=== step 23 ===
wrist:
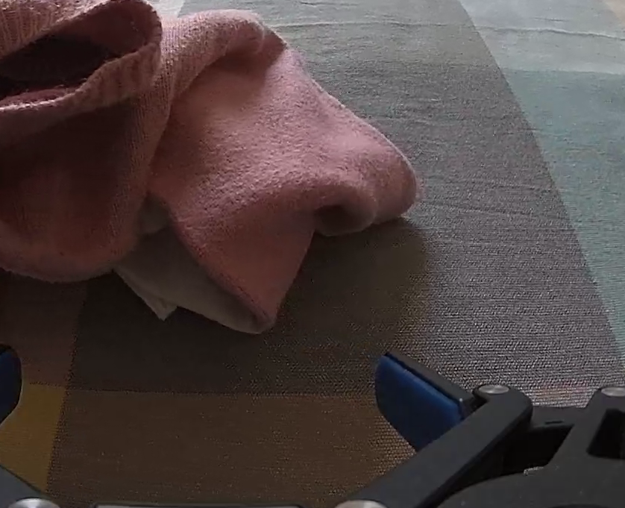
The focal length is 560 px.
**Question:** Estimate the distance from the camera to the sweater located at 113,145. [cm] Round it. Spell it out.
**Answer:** eighteen centimetres

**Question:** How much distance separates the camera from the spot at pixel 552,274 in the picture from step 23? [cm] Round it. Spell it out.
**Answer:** twenty-five centimetres

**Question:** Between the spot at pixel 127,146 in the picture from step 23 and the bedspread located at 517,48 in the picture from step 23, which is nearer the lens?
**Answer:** the spot at pixel 127,146 in the picture from step 23

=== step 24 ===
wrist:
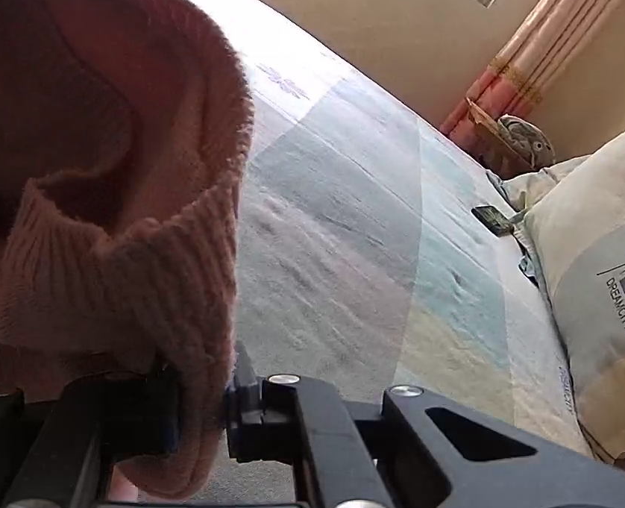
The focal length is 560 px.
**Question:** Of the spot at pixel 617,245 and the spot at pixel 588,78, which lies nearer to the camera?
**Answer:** the spot at pixel 617,245

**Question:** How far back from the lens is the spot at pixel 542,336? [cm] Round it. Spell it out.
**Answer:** eighty-one centimetres

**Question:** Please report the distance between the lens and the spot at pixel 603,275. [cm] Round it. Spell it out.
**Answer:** seventy-eight centimetres

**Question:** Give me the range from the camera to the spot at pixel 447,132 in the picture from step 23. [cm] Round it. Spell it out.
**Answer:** thirty-one centimetres

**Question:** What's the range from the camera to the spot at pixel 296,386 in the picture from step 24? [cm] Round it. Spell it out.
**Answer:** ten centimetres

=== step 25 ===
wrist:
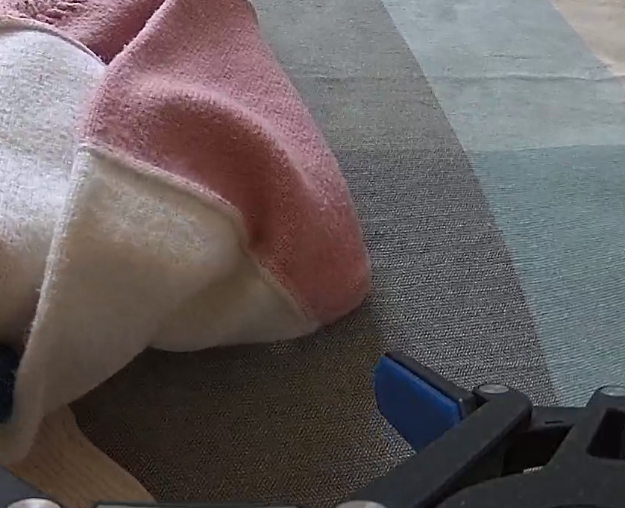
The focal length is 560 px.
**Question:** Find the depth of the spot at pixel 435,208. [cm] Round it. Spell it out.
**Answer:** twenty-six centimetres

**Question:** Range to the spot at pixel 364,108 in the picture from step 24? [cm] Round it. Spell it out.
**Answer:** one hundred seventeen centimetres

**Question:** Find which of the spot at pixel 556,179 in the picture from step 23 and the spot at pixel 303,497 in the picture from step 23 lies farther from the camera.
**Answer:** the spot at pixel 556,179 in the picture from step 23

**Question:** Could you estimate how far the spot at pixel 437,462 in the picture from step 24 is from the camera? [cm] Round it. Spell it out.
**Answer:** seven centimetres

